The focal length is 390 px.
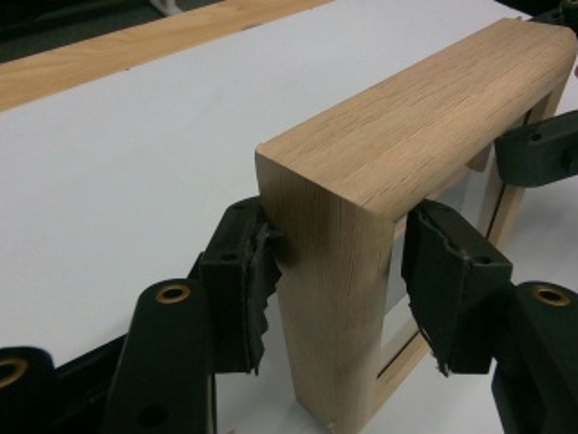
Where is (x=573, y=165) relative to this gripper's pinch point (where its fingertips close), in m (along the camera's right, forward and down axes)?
(0.080, 0.014, -0.019)

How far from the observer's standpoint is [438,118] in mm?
89

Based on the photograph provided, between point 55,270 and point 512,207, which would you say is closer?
point 512,207

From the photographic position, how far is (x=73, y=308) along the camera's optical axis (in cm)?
18.3

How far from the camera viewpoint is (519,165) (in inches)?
5.12

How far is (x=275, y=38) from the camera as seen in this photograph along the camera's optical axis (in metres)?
0.36

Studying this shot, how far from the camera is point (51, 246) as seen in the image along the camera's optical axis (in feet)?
0.67

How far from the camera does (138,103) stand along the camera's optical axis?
0.28 meters

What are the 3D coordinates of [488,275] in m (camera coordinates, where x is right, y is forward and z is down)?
(0.034, 0.065, 0.010)

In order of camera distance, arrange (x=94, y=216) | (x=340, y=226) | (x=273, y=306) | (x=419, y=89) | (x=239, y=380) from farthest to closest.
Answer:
(x=94, y=216) → (x=273, y=306) → (x=239, y=380) → (x=419, y=89) → (x=340, y=226)

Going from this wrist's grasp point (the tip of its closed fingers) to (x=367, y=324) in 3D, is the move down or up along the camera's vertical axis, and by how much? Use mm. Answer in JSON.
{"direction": "down", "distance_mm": 24}

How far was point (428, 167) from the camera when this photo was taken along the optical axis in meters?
0.08

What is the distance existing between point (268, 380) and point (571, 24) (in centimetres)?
19.3

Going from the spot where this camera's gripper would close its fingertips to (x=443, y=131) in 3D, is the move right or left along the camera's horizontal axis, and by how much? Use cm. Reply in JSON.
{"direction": "right", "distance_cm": 2.1}

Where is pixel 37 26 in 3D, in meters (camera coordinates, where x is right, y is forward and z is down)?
(-0.968, 1.530, -0.734)

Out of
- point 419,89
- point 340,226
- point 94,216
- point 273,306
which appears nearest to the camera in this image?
point 340,226

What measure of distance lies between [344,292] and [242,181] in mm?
163

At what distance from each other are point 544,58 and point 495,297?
0.282 feet

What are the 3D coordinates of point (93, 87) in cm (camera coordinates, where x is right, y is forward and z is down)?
(-14.2, 28.8, -9.4)

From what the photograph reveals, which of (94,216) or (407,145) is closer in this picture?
(407,145)

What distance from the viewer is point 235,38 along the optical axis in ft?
1.15

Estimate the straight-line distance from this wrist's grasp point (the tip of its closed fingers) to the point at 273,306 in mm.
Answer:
92

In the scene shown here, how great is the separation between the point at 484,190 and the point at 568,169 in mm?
26

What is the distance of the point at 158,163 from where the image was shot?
0.25 meters

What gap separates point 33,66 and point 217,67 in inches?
6.23

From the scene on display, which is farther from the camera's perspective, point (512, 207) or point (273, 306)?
point (273, 306)
